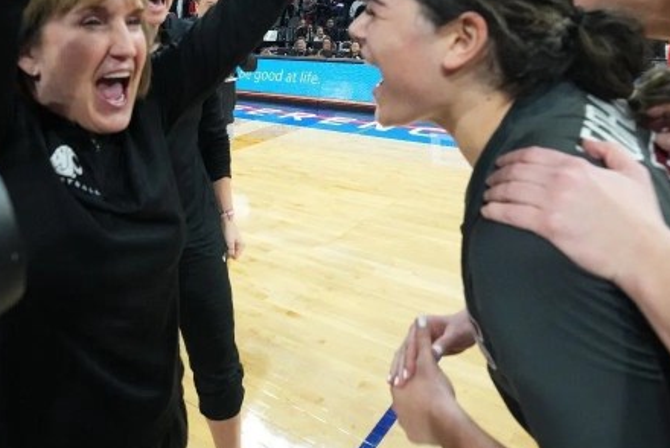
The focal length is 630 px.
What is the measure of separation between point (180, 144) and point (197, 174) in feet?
1.09

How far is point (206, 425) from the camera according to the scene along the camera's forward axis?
2.82 m

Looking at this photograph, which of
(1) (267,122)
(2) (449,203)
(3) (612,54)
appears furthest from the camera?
(1) (267,122)

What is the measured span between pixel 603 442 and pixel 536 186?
0.29 meters

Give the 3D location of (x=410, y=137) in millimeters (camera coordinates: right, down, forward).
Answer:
(833, -1040, 7319)

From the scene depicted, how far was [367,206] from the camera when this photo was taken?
17.1ft

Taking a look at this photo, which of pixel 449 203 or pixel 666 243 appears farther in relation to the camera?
pixel 449 203

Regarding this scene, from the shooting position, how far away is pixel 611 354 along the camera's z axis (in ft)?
2.57

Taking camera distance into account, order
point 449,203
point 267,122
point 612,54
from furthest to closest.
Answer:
1. point 267,122
2. point 449,203
3. point 612,54

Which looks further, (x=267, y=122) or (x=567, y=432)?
(x=267, y=122)

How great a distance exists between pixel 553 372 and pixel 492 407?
2.25 meters

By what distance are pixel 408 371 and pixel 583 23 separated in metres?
0.66

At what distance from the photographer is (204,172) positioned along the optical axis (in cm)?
226

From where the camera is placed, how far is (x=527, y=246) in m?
0.81

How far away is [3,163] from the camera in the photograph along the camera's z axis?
987 mm

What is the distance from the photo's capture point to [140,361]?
3.90 feet

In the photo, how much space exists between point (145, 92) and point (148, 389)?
0.60 metres

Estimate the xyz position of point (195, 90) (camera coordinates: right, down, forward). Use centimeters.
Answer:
(-33, -31, 141)

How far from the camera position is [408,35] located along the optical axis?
43.0 inches

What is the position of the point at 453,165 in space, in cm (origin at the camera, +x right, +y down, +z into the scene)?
(111, -61, 622)

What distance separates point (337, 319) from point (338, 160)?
314 cm

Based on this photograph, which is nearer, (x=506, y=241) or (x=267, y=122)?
(x=506, y=241)

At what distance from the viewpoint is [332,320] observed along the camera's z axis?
141 inches
